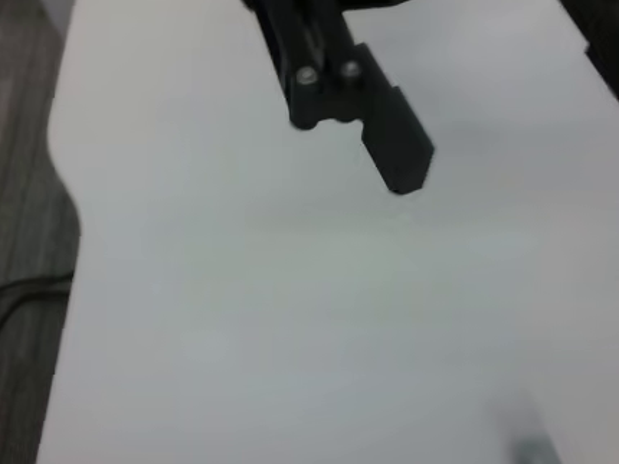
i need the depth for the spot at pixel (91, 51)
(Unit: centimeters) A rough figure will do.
That's 41 cm.
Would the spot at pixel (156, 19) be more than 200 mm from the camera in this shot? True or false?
True
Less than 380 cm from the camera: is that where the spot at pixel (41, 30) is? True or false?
True
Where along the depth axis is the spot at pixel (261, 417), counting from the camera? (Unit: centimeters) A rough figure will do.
The depth is 31 cm.
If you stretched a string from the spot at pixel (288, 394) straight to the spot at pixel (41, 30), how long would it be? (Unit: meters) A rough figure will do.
approx 1.36 m
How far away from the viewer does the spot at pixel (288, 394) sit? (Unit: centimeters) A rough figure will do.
31 cm.
